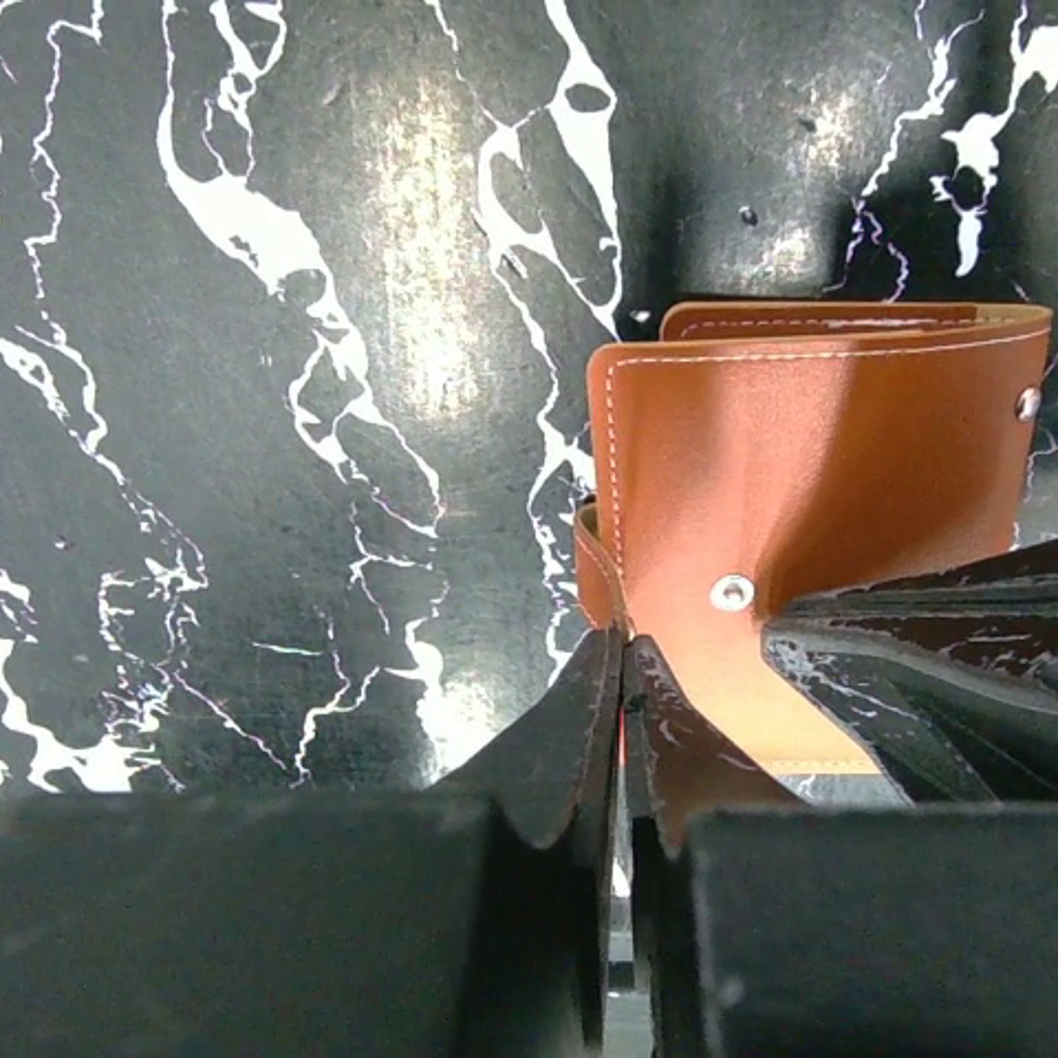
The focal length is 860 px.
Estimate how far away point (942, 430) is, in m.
0.157
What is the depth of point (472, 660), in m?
0.200
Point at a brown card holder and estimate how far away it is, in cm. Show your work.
Pixel: (792, 450)
Opposite edges: (576, 534), (1010, 540)
Size in pixels = sqrt((1010 - 576)^2 + (540 - 534)^2) = 434 px
Real size ≈ 8.7 cm
Distance = focal length * real size / size in pixels = 860 * 8.7 / 434 = 17.2 cm
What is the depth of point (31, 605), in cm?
19.4
